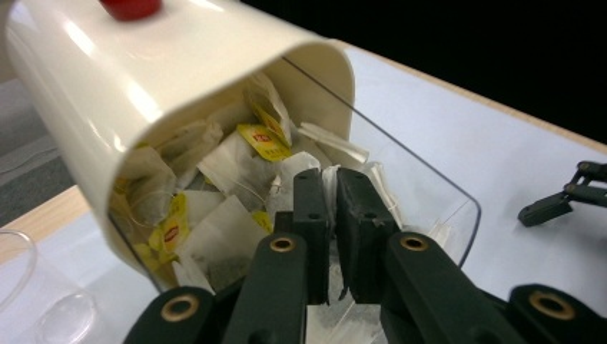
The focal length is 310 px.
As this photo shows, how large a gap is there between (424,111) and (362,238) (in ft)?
1.247

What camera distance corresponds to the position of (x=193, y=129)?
0.599 feet

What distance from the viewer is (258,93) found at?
0.185m

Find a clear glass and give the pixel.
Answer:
(29, 287)

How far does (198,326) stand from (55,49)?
5.57 inches

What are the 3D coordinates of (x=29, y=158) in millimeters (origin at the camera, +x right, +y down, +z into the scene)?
(-1209, -61, 1358)

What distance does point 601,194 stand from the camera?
0.249 metres

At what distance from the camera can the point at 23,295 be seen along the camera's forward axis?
0.193 m

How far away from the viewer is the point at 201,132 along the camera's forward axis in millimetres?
182

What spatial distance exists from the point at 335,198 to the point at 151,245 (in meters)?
0.111

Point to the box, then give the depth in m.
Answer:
(143, 78), 0.104 m

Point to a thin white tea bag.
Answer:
[329, 187]

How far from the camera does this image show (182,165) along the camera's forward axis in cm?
17.6

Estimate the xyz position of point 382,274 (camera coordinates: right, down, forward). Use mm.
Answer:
(20, 26, 80)

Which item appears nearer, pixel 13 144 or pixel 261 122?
pixel 261 122

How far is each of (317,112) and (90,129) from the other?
11.6cm

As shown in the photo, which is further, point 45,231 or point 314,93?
point 45,231

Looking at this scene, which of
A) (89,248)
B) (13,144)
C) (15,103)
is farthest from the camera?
(15,103)

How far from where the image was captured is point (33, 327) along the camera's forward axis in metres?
0.212

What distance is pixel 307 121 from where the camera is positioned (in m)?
0.193
